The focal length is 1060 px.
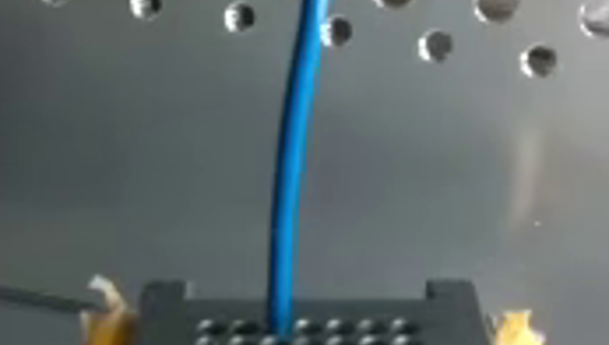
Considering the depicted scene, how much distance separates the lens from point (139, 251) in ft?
0.76

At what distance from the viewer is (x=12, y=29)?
22.4 cm

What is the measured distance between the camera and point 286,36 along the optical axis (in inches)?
8.46

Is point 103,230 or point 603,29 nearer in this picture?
point 603,29

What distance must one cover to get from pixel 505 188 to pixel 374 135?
1.11 inches

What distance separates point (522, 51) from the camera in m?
0.21

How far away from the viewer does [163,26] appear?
21.9cm

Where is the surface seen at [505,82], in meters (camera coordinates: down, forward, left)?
(-0.018, 0.209, -0.039)

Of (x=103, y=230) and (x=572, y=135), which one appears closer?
(x=572, y=135)

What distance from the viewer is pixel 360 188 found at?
21.9cm

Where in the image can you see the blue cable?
[297, 103]

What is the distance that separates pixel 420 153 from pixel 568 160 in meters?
0.03

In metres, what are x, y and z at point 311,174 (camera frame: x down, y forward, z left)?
(0.000, 0.220, -0.001)

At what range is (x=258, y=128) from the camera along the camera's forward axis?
0.721 ft

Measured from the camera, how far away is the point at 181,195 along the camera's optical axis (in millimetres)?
226

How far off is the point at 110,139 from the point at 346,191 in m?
0.05

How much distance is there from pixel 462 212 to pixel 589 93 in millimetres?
34
